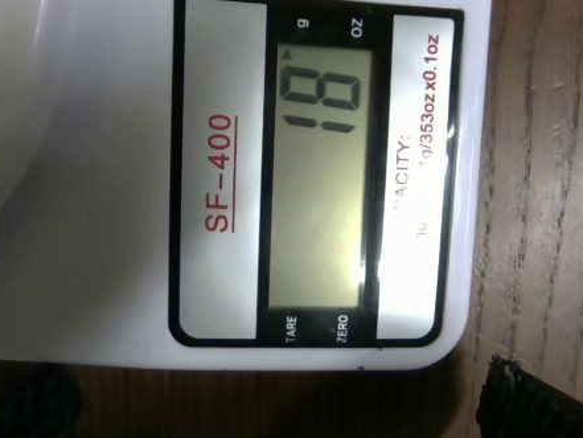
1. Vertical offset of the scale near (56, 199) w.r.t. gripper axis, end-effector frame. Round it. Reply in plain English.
Moving 4 cm up aligns it.
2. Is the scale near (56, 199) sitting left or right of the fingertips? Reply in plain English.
I'm going with left.
